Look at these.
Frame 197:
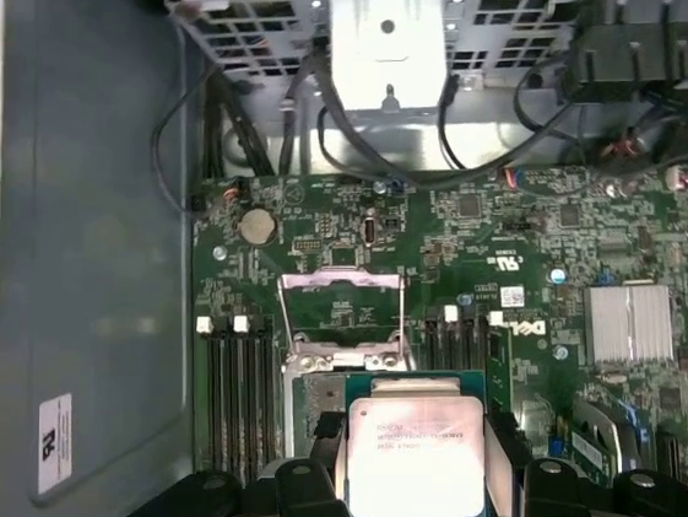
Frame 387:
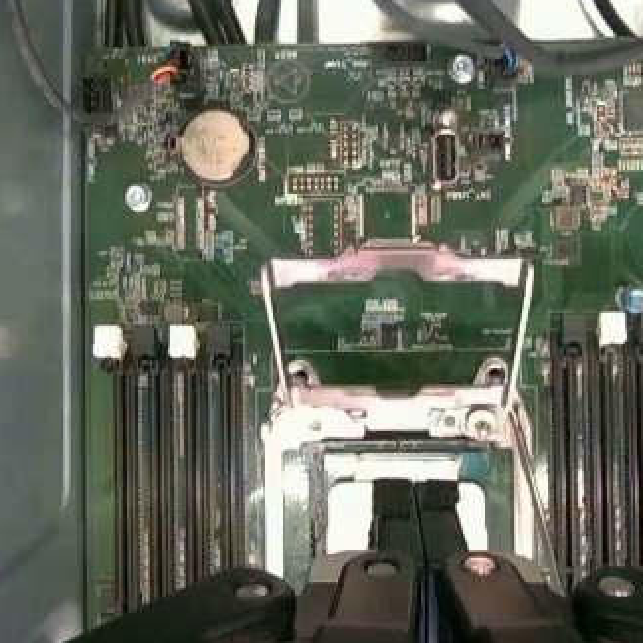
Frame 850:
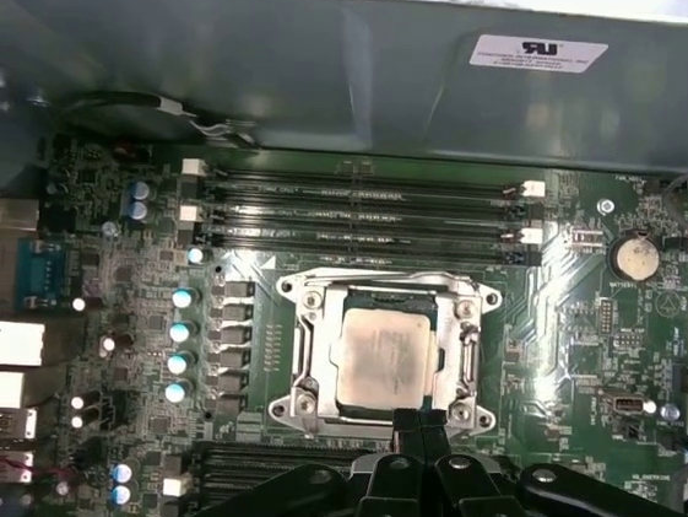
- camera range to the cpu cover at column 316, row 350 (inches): 8.5
